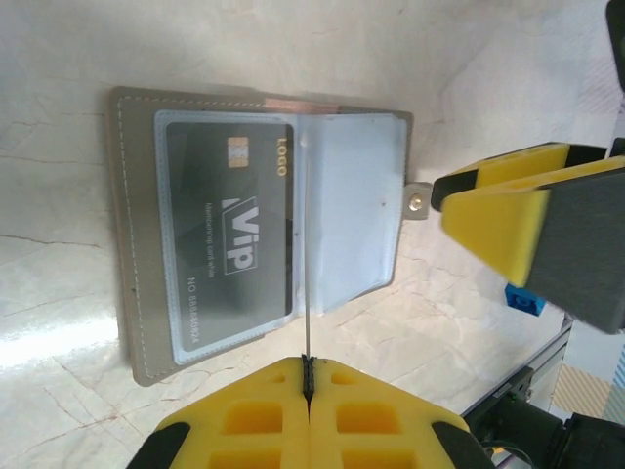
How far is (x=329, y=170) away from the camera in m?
0.176

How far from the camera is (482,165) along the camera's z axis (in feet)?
0.609

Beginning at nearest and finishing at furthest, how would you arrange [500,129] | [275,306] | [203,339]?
[203,339] → [275,306] → [500,129]

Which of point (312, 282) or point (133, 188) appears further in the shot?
point (312, 282)

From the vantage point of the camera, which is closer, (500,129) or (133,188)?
(133,188)

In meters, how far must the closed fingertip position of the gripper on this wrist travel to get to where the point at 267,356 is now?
0.102

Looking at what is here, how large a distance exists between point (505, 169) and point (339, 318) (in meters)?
0.117

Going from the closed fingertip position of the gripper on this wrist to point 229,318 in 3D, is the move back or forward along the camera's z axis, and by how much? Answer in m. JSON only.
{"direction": "forward", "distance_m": 0.064}

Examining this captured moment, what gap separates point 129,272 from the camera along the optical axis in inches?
5.06

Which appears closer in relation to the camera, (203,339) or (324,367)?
(324,367)

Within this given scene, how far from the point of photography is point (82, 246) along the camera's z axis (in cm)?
12.3

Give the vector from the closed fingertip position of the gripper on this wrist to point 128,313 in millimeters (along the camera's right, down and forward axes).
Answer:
(-63, -8, 39)

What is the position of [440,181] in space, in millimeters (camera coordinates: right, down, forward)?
(66, -27, 189)

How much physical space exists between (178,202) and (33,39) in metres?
0.059

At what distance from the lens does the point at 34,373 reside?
122 millimetres

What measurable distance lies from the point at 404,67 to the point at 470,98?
0.080 m

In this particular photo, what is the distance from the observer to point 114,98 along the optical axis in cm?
11.7

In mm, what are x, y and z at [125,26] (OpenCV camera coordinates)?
(-56, -64, 117)

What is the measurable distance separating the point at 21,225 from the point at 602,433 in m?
0.513

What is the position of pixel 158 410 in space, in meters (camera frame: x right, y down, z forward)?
(-0.061, 0.072, 0.156)

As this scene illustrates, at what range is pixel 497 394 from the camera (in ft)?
1.496

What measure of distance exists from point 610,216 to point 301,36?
0.430 feet

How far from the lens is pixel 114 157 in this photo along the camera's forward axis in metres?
0.119

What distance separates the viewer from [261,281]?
164 millimetres

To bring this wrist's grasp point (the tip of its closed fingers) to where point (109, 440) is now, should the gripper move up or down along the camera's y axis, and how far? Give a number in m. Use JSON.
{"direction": "down", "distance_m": 0.043}

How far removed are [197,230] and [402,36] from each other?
5.95 inches

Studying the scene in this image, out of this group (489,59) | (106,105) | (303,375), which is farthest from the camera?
(489,59)
